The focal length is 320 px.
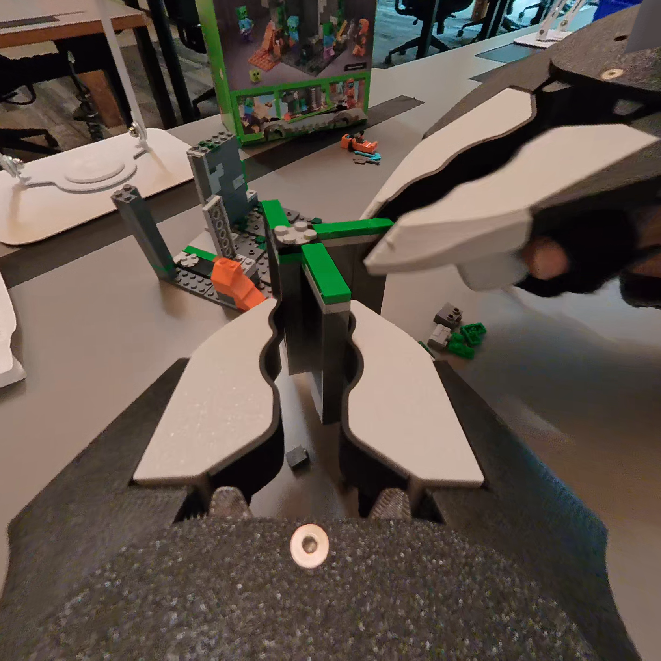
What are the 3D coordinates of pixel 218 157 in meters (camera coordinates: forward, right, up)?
(0.249, -0.091, 0.139)

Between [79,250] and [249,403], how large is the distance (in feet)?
0.983

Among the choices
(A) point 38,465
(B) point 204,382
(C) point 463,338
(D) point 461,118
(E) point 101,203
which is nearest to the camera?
(B) point 204,382

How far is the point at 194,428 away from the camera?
0.071 m

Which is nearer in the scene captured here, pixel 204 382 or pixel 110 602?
pixel 110 602

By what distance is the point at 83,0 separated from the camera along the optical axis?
3.903 feet

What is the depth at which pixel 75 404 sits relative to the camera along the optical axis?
7.42 inches

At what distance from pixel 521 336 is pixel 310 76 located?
0.386 metres

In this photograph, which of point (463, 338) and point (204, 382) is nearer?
point (204, 382)

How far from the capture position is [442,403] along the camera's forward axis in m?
0.082

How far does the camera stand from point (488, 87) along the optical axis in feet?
0.468

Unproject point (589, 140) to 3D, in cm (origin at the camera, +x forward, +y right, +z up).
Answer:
(10.8, 8.4, 6.2)

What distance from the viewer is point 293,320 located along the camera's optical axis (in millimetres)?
130

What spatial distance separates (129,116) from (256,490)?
205.0 centimetres

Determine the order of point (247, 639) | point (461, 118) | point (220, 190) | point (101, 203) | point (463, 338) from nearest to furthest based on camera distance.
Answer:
1. point (247, 639)
2. point (461, 118)
3. point (463, 338)
4. point (220, 190)
5. point (101, 203)

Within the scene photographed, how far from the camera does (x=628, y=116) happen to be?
0.109m

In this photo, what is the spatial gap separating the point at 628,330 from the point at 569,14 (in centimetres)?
106.7

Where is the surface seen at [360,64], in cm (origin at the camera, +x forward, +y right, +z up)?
(40.3, 3.5, 33.8)

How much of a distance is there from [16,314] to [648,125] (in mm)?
362

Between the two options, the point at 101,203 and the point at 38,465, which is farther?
the point at 101,203

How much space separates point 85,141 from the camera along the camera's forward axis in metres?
1.928

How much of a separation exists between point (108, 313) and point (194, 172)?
129mm

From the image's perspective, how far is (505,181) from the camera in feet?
0.366
